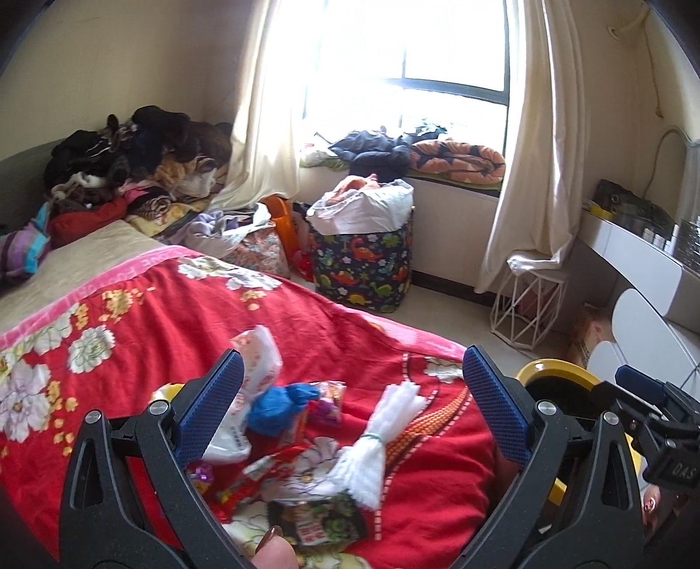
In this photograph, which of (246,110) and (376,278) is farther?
(246,110)

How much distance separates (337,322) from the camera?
0.401 metres

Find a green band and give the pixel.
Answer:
[370, 436]

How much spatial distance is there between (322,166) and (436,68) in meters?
1.317

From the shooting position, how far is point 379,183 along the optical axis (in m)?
1.327

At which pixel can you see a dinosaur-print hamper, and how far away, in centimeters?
(368, 263), 121.8 centimeters

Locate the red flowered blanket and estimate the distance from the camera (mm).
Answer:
(140,315), 367 mm

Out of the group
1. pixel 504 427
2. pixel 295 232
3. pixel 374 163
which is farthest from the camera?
pixel 295 232

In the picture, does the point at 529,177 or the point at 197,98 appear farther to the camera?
the point at 197,98

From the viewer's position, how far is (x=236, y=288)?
48.1 centimetres

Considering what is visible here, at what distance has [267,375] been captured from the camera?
25.5 cm

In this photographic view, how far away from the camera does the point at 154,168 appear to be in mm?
1149

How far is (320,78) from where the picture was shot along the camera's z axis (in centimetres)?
205.1

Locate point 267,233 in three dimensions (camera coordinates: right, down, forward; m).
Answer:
(-0.457, -0.249, 1.432)

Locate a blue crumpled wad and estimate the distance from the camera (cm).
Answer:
[280,405], 22.1 cm

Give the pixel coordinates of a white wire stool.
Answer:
(530,302)

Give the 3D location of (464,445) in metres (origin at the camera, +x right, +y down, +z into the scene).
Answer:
(0.127, 0.184, 0.236)

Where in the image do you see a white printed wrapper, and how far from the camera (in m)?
[258, 363], 0.250 m

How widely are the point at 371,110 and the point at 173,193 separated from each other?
1.703 meters

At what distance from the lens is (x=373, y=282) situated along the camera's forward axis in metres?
1.270

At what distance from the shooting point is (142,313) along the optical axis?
37.1cm

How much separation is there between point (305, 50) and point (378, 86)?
79.9cm

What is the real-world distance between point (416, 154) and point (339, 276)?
0.810 m
